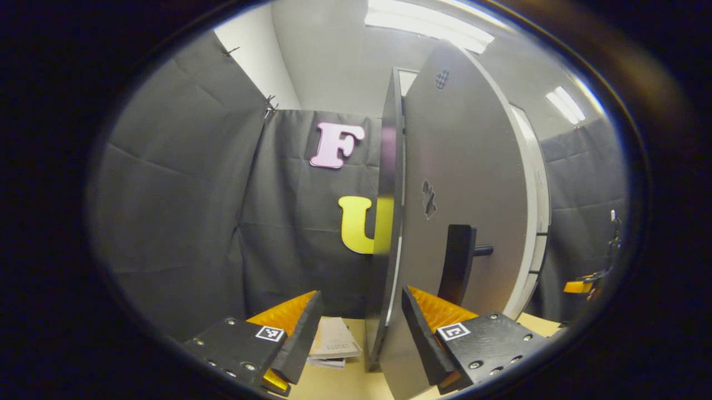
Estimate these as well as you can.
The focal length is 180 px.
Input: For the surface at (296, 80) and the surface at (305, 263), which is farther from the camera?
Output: The surface at (296, 80).
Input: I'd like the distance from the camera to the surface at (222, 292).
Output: 22.4 in.
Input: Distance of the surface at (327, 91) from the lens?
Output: 84.6 in.
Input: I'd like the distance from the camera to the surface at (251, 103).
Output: 31.9 in.
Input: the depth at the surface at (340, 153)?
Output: 42.8 in.
